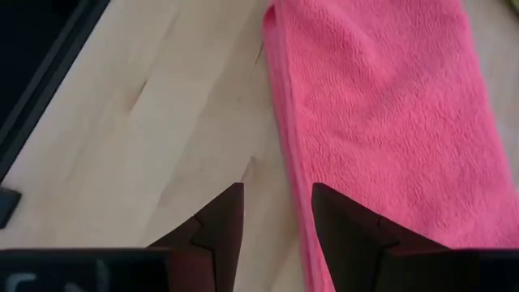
[INFO] the pink towel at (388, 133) side relative to gripper (left/right): right
[INFO] the pink towel distance to camera: 7 inches
